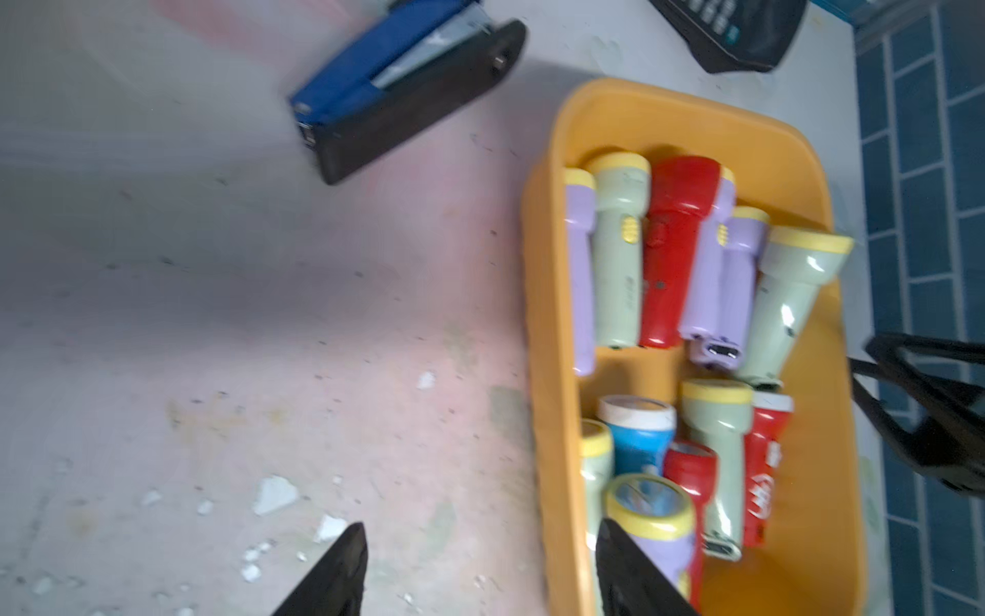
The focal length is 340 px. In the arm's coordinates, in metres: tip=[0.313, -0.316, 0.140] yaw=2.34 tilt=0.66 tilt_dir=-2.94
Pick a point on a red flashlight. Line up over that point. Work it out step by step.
Red flashlight: pixel (771, 405)
Going straight down, the gripper lands at: (401, 433)
Offset right in the picture ≈ 0.273 m
Offset up in the picture ≈ 0.009 m
Picture right, in the arm's axes = (cos(yaw), sin(yaw)) = (cos(2.34), sin(2.34)) = (-0.696, 0.718)
Picture up, in the arm's axes = (-sin(yaw), cos(yaw)) = (-0.718, -0.696)
Move = offset right × picture right + offset up × picture up = 0.273 × (-0.696, 0.718) + 0.009 × (-0.718, -0.696) = (-0.196, 0.190) m
Target = tip + move = (0.313, -0.316) + (-0.196, 0.190) = (0.117, -0.126) m
Length of the move = √((-0.196)² + 0.190²) = 0.273 m
Already lined up (within 0.02 m)? 0.273 ≥ 0.02, so no
